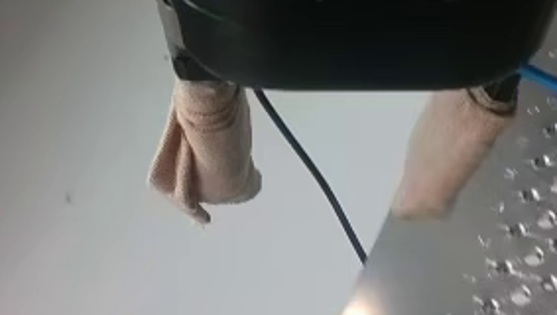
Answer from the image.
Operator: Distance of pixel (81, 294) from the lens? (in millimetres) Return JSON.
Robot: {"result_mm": 1178}
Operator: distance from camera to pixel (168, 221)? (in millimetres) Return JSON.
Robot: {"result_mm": 1196}
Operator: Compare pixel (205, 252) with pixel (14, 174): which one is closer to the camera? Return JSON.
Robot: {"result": "pixel (205, 252)"}
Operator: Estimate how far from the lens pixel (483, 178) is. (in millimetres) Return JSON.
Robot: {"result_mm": 303}
